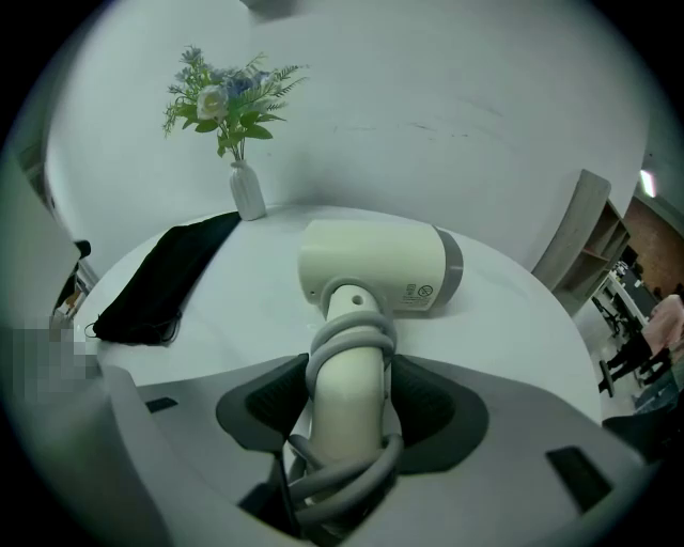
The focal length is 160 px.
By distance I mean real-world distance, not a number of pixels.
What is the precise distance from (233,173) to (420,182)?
0.415m

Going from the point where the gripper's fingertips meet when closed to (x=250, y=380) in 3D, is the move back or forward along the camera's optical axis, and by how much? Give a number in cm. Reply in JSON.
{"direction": "back", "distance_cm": 4.4}

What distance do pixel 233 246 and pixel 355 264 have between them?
0.244m

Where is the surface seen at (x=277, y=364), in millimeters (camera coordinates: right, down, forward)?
(-40, 54, 85)

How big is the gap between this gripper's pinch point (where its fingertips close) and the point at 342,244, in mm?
77

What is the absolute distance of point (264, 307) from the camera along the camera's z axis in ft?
0.511

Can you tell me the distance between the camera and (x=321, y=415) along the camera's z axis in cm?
6.6

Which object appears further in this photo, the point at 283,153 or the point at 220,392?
the point at 283,153

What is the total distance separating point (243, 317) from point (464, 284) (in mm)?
255

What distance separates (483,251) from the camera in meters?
0.230

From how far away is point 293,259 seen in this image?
0.703 ft

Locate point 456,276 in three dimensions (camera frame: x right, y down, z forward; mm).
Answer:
(80, 1, 102)

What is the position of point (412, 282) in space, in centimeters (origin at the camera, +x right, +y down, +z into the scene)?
(4.5, 0.5, 10.3)

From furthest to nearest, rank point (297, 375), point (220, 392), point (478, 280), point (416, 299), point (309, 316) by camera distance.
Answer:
point (478, 280) → point (309, 316) → point (416, 299) → point (297, 375) → point (220, 392)

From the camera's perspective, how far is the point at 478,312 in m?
0.143

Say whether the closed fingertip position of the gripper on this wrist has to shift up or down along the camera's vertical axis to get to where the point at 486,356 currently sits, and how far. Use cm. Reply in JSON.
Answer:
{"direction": "down", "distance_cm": 2.0}

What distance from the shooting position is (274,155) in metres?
0.310

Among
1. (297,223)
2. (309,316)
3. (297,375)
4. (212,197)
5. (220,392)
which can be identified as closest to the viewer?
(220,392)

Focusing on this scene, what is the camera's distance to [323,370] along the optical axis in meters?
0.081

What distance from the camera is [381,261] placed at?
0.350ft

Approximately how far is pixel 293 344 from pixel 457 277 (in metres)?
0.139

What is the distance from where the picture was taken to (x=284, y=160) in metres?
0.320

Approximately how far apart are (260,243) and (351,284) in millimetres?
206

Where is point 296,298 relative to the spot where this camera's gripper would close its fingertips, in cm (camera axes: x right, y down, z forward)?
(-4.3, -2.9, 5.8)

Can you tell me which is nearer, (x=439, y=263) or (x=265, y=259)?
(x=439, y=263)

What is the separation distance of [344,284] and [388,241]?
46mm

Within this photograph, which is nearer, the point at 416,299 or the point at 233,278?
the point at 416,299
